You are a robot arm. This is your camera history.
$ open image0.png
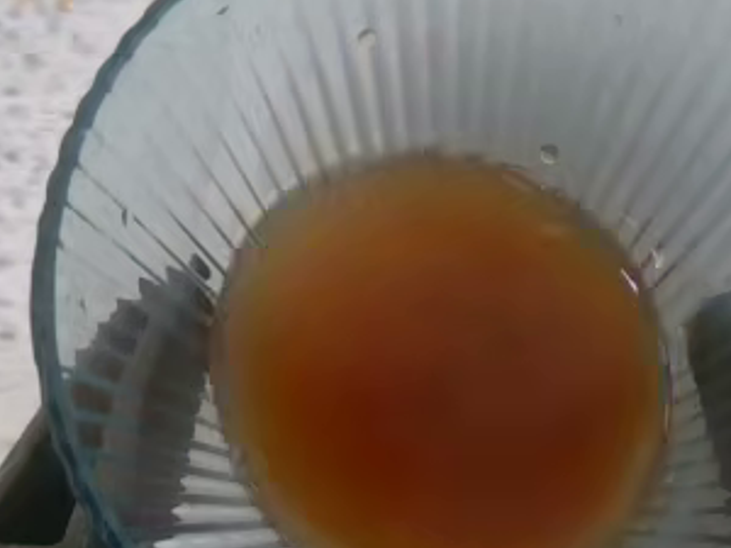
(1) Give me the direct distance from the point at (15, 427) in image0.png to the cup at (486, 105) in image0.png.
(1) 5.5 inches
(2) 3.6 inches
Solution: 1
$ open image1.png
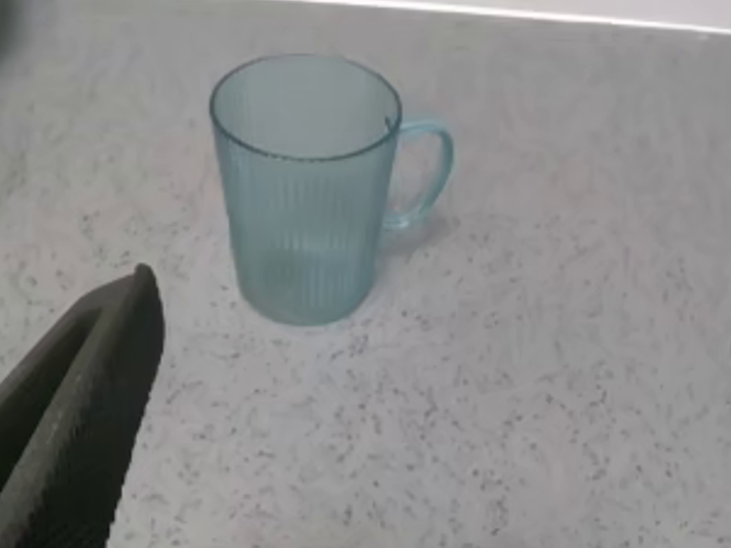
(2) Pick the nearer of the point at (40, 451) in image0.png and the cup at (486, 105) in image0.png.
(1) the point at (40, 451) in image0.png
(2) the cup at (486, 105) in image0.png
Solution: 1
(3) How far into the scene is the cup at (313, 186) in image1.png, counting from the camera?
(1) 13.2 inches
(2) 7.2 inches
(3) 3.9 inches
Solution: 1
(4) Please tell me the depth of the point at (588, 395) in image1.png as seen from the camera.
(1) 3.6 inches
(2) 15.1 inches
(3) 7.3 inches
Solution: 2
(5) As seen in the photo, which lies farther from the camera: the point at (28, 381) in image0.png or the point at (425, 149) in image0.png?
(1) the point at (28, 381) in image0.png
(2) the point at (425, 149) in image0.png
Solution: 1
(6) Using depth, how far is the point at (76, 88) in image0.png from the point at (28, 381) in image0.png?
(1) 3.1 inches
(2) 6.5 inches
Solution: 1
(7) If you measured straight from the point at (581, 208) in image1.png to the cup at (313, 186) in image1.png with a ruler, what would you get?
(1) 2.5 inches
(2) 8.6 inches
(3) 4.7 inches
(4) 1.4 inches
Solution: 2
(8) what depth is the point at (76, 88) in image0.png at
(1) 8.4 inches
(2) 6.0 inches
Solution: 1
